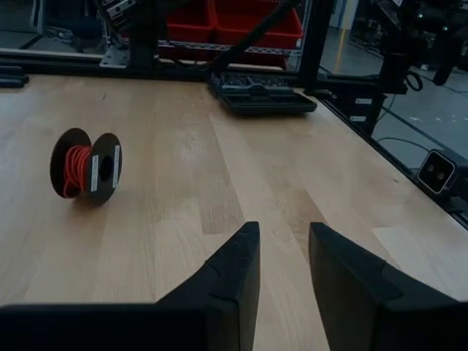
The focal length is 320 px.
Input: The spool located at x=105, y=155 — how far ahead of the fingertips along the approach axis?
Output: 18.6cm.
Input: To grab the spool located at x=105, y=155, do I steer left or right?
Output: Left, no doubt.
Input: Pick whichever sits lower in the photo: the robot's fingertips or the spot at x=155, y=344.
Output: In the photo, the spot at x=155, y=344 appears lower than the robot's fingertips.
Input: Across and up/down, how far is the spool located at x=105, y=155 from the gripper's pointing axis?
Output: Move the gripper 14.8cm left and 2.2cm down.
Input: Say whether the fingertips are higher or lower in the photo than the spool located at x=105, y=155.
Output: In the photo, the fingertips appear lower than the spool located at x=105, y=155.
